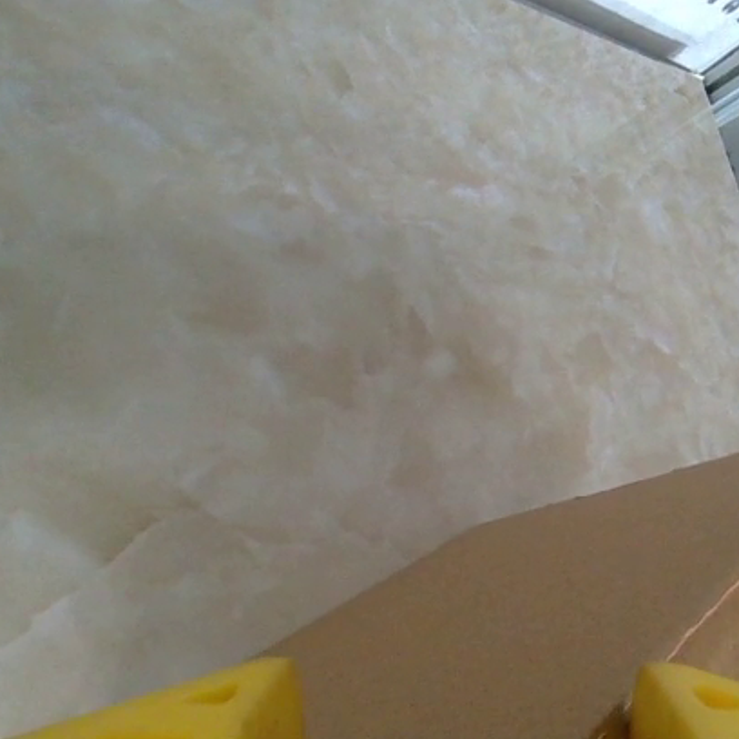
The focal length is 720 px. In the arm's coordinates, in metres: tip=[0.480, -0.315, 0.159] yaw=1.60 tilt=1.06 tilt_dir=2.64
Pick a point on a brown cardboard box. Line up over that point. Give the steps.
Brown cardboard box: at (466, 685)
Spot straight below the gripper: (124, 712)
Offset right in the image ≈ 0.017 m
Offset up in the image ≈ 0.004 m
Image right, in the arm's axes = (cos(yaw), sin(yaw)) = (cos(1.60), sin(1.60)) = (-0.029, 1.000)
Image up, in the arm's axes = (-sin(yaw), cos(yaw)) = (-1.000, -0.029)
Move = offset right · image right + offset up · image up = 0.017 · (-0.029, 1.000) + 0.004 · (-1.000, -0.029) = (-0.004, 0.017) m
Target = tip + move = (0.480, -0.315) + (-0.004, 0.017) = (0.476, -0.298) m
Length of the move = √((-0.004)² + 0.017²) = 0.017 m
Lined up before moving (within 0.02 m)? 0.017 < 0.02, so yes
